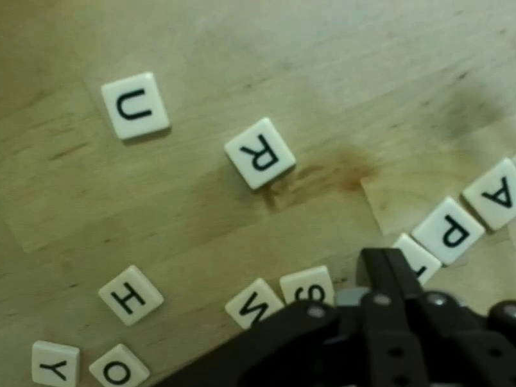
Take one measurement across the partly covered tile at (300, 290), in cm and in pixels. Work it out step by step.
True size ≈ 1.9 cm
Edge pixels: (283, 295), (332, 283)
Apparent size = sqrt((332 - 283)^2 + (295 - 283)^2) = 50 px
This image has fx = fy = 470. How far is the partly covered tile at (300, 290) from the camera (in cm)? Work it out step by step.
Distance from the camera = focal length * true size / apparent size = 470 * 1.9 / 50 = 17.9 cm
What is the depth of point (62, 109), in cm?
16.5
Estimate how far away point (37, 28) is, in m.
0.16
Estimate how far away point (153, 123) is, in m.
0.16
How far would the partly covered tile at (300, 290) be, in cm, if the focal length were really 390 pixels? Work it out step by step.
Distance from the camera = focal length * true size / apparent size = 390 * 1.9 / 50 = 14.8 cm
